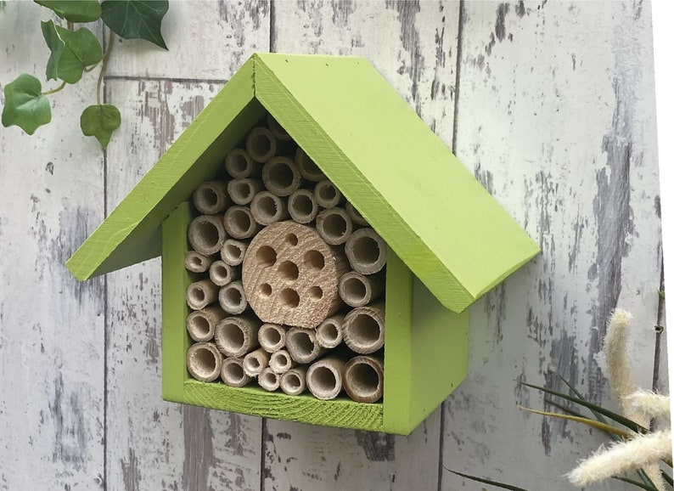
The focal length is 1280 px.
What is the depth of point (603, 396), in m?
0.572
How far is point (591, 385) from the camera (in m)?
0.574
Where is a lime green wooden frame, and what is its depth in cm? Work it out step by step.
Position in the image: (406, 353)
Edges: (164, 330), (464, 374)
Span in the image = √((464 − 164)² + (374 − 330)²) = 303 px
True span ≈ 12.4 cm
Depth = focal length × true span ÷ span in the image = 1280 × 12.4 ÷ 303 = 52.4 cm
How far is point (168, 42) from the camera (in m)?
0.632
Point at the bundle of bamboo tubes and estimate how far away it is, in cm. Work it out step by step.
Position in the image: (284, 278)
Edges: (246, 135), (317, 397)
Span in the image = √((317 − 246)² + (397 − 135)²) = 271 px
True span ≈ 11.1 cm
Depth = focal length × true span ÷ span in the image = 1280 × 11.1 ÷ 271 = 52.4 cm
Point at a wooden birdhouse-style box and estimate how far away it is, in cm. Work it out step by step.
Position in the image: (285, 251)
Edges: (143, 179), (479, 295)
Span in the image = √((479 − 143)² + (295 − 179)²) = 355 px
True span ≈ 14.3 cm
Depth = focal length × true span ÷ span in the image = 1280 × 14.3 ÷ 355 = 51.6 cm
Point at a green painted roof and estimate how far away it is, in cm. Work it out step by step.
Position in the image: (350, 159)
Edges: (166, 152), (536, 247)
Span in the image = √((536 − 166)² + (247 − 152)²) = 382 px
True span ≈ 15.2 cm
Depth = focal length × true span ÷ span in the image = 1280 × 15.2 ÷ 382 = 50.9 cm
